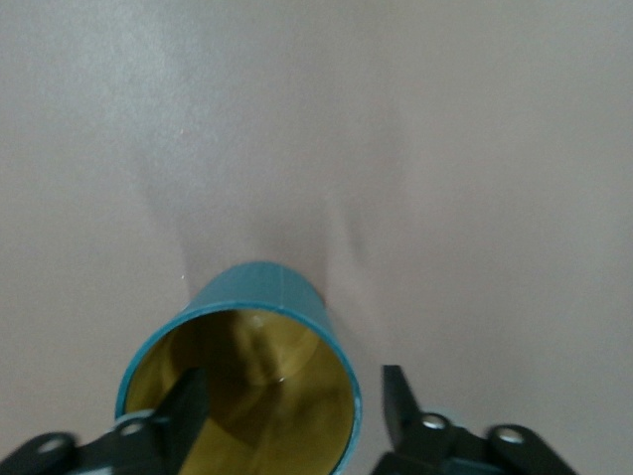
measured depth of the cup seen at (259, 297) = 13.3cm
the spot at pixel (79, 179) z distance from camera = 20.2cm
distance from camera to the spot at pixel (124, 93) = 20.0cm
the cup seen at (259, 297) to the spot at pixel (8, 152) straight line = 16.7cm
